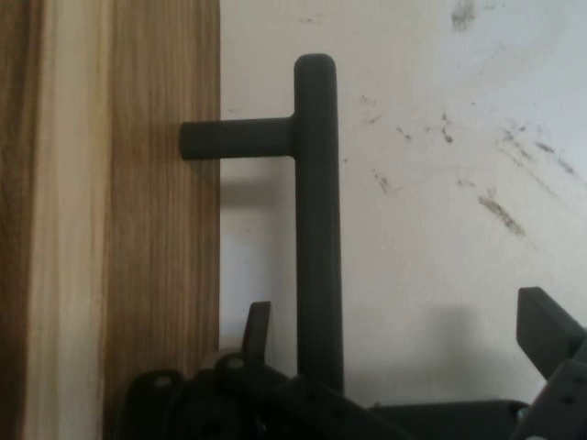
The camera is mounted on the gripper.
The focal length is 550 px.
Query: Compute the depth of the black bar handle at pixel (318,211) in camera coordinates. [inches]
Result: 7.1 in
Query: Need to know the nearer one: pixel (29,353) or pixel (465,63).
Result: pixel (29,353)
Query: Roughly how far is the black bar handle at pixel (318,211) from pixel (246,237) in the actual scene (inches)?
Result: 3.2 in
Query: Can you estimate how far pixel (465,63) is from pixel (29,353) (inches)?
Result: 8.4 in
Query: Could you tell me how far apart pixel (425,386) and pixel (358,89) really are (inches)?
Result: 5.4 in
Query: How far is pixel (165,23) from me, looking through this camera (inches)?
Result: 7.4 in
